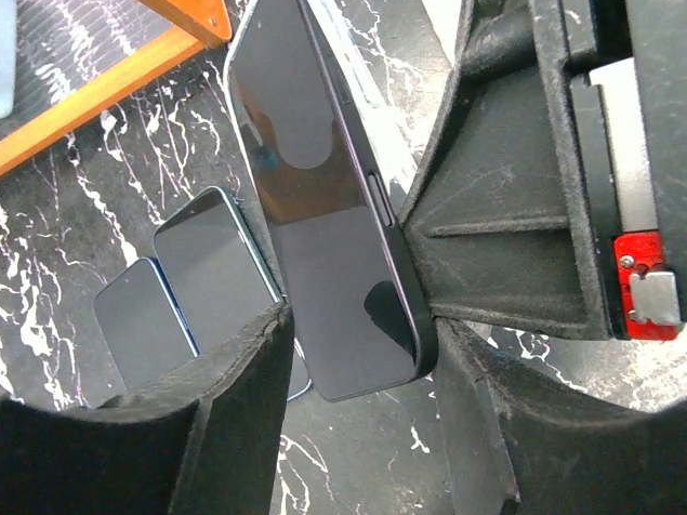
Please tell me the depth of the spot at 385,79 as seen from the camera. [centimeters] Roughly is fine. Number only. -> 27
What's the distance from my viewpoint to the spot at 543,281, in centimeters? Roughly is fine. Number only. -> 10
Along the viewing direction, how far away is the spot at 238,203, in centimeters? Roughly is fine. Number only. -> 32
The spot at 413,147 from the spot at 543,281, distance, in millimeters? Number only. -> 174
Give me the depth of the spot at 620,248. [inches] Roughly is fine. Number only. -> 3
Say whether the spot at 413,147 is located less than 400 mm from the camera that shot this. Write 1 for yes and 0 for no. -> 1
